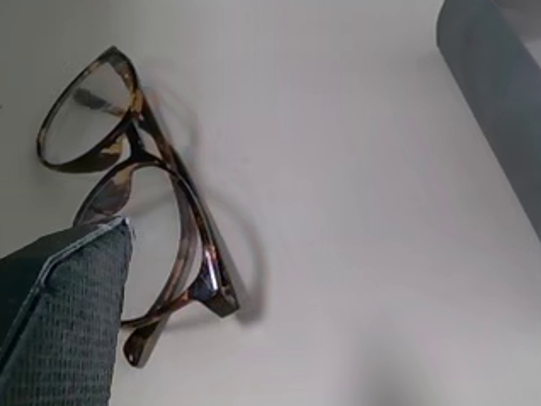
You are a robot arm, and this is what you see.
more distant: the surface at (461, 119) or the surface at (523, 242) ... the surface at (461, 119)
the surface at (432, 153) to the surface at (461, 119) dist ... 2.5 cm
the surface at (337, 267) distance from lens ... 21.3 cm
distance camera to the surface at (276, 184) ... 23.9 cm
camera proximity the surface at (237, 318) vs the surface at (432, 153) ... the surface at (237, 318)
